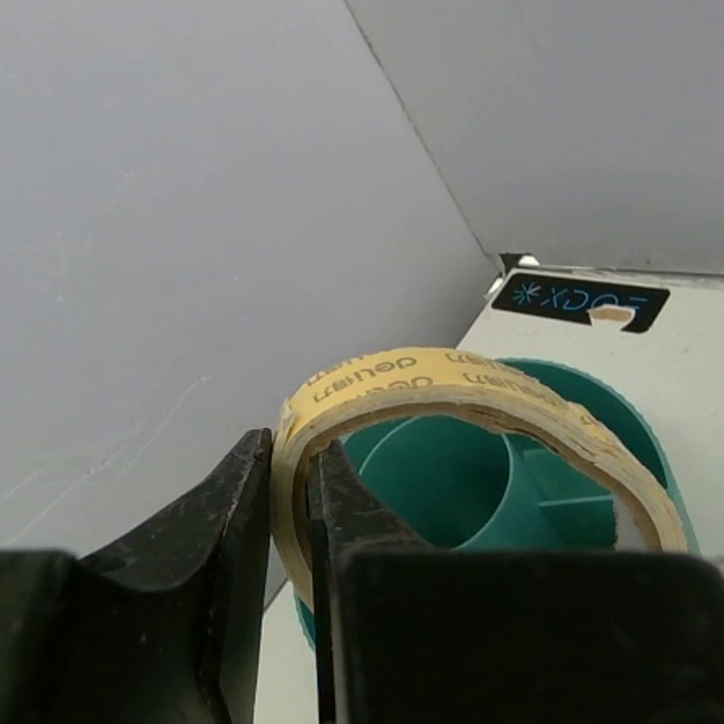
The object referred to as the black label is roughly 10.7 cm long.
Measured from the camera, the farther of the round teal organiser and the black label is the black label.
